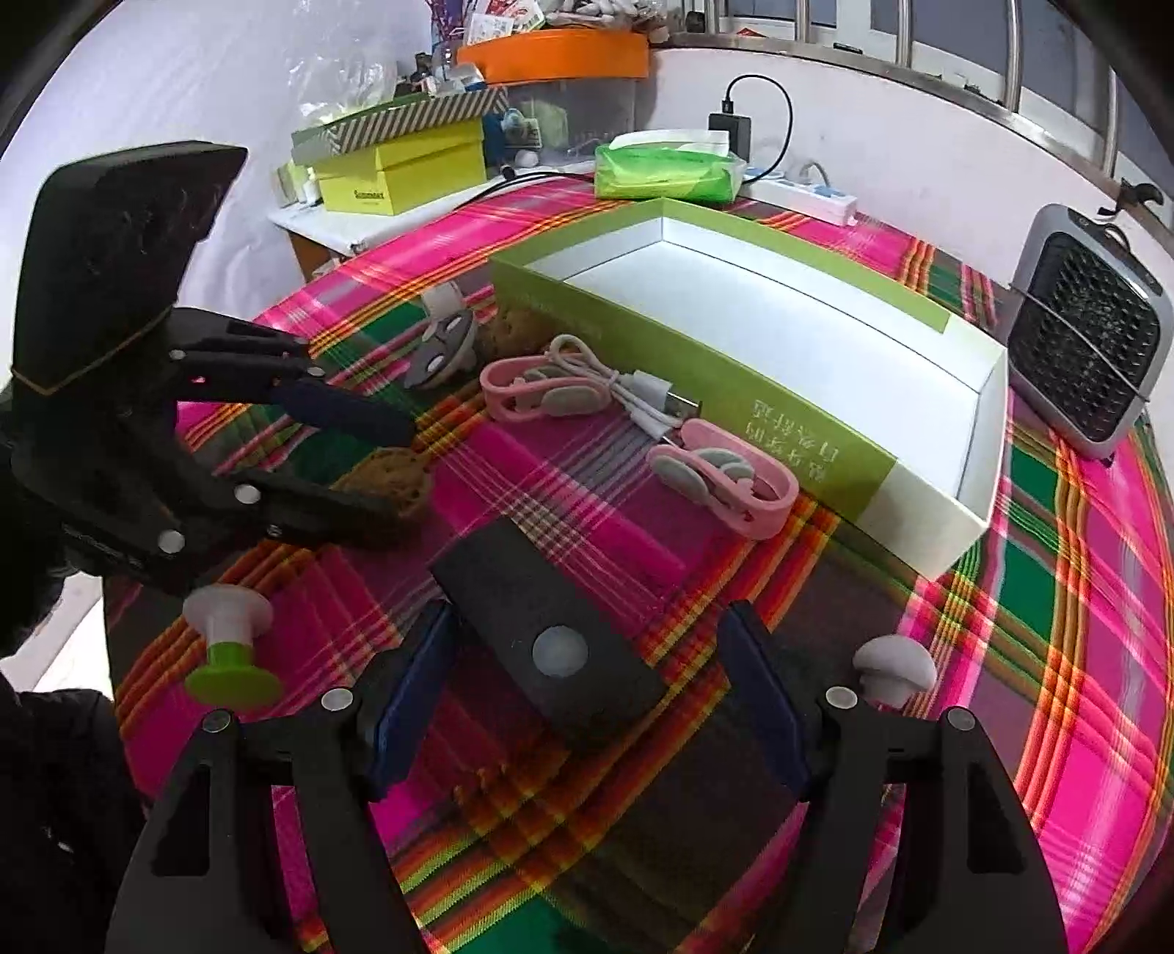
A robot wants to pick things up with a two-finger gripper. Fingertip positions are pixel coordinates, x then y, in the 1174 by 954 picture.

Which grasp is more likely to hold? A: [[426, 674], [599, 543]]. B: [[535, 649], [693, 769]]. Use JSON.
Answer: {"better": "A", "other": "finger_hits_object"}

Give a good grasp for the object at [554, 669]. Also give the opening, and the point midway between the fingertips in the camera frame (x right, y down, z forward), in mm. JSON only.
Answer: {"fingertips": [[471, 702], [616, 587]], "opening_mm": 51, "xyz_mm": [-10, 41, 116]}

